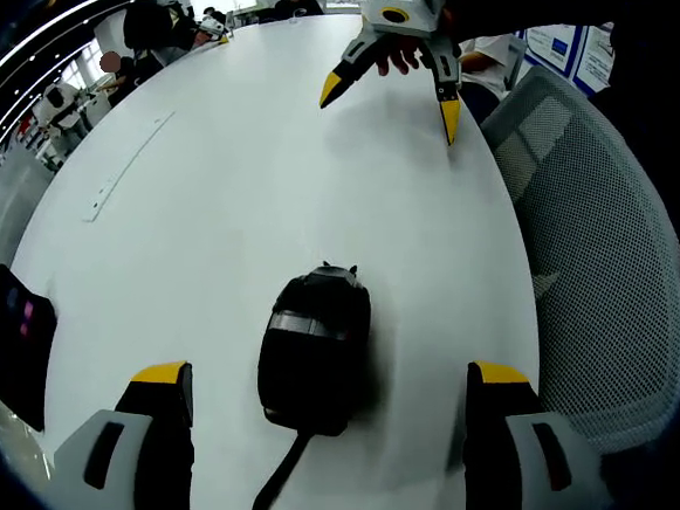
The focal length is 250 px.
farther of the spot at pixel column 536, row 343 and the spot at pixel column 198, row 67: the spot at pixel column 198, row 67
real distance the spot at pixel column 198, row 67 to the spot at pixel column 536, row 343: 108.6 centimeters
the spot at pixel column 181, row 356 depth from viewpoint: 16.7 centimeters
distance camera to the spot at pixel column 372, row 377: 16.3 centimeters
